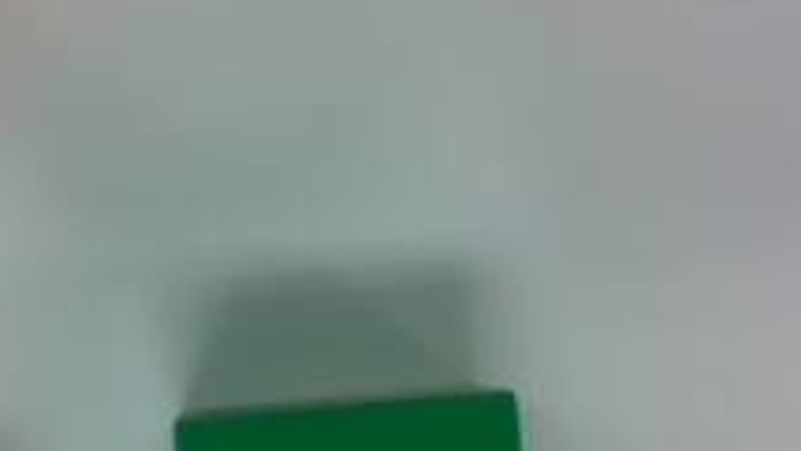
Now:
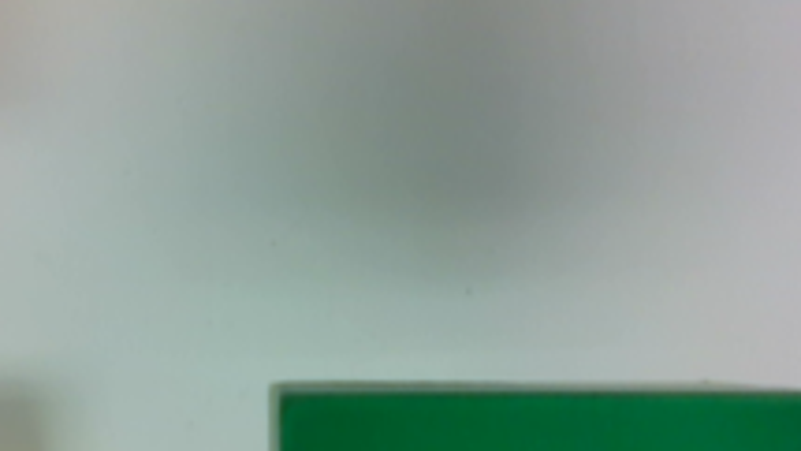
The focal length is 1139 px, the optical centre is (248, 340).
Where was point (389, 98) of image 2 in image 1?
[355, 131]
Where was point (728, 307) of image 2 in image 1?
[716, 348]
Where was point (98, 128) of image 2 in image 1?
[50, 165]
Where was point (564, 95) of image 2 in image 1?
[539, 126]
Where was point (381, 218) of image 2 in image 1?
[349, 256]
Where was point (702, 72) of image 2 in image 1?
[684, 102]
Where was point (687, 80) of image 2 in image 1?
[669, 109]
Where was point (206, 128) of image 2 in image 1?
[164, 164]
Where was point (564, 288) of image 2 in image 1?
[542, 330]
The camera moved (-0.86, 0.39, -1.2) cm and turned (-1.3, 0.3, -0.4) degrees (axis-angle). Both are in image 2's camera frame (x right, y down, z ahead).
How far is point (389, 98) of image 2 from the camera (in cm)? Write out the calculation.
Same point in image 1: (355, 131)
Lens distortion: small
Corrected for the turn = (355, 131) rotated by (1.3, -0.3, 0.4) degrees = (351, 105)
Disparity in x = 351 − 389 = -38 px
Pixels from centre = 351 − 248 = 103 px
Depth = (focal length × move right − pixels from centre × move ahead) / disparity = (1139 × (-0.86) − 103 × (-1.2)) / (-38) = (-979.54 − (-123.6)) / (-38) = -855.94 / (-38) = 22.5 cm
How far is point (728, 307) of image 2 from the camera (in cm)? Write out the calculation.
Same point in image 1: (716, 348)
Lens distortion: small
Corrected for the turn = (716, 348) rotated by (1.3, -0.3, 0.4) degrees = (709, 325)
Disparity in x = 709 − 728 = -19 px
Pixels from centre = 709 − 248 = 461 px
Depth = (focal length × move right − pixels from centre × move ahead) / disparity = (1139 × (-0.86) − 461 × (-1.2)) / (-19) = (-979.54 − (-553.2)) / (-19) = -426.34 / (-19) = 22.4 cm
